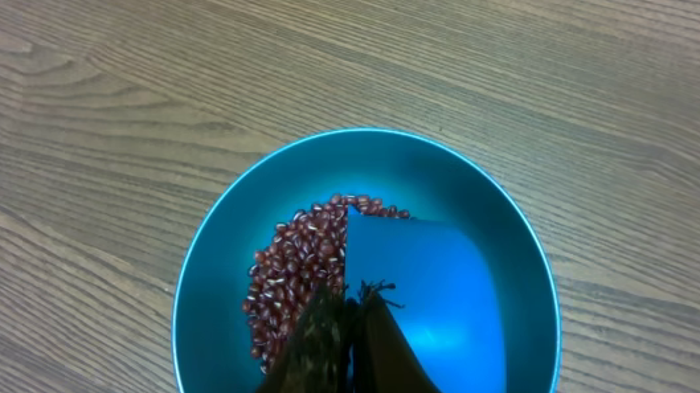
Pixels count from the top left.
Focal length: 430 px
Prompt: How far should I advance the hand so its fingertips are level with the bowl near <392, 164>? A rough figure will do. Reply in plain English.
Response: Looks like 14 centimeters.

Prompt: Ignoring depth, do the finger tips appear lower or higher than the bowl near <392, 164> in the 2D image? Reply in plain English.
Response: The finger tips are lower in the 2D image.

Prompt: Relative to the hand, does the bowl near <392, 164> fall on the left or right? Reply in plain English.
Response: Pretty sure it's right.

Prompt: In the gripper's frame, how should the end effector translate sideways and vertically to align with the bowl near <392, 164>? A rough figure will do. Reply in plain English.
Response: Shift 2 centimeters right and 3 centimeters down.

